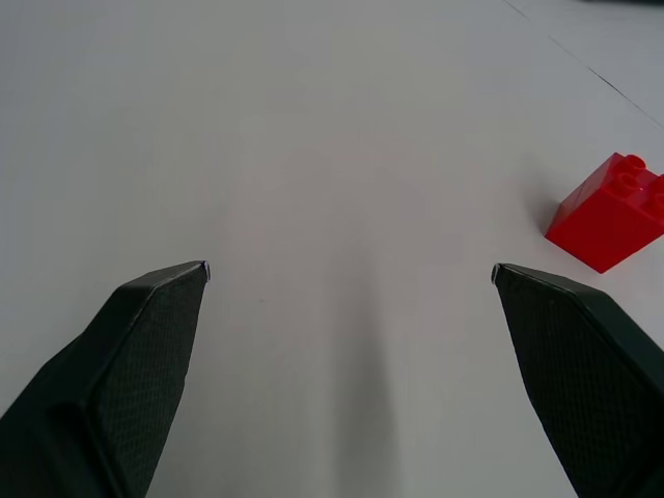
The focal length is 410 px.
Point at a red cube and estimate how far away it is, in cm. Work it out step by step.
Position in the image: (613, 212)
Edges: (583, 183), (643, 247)
Size in pixels = sqrt((643 - 583)^2 + (247 - 183)^2) = 88 px
Real size: about 3.7 cm
Distance = focal length * real size / size in pixels = 410 * 3.7 / 88 = 17.2 cm
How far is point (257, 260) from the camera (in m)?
0.159
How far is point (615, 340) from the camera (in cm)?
6.1
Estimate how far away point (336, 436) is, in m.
0.128
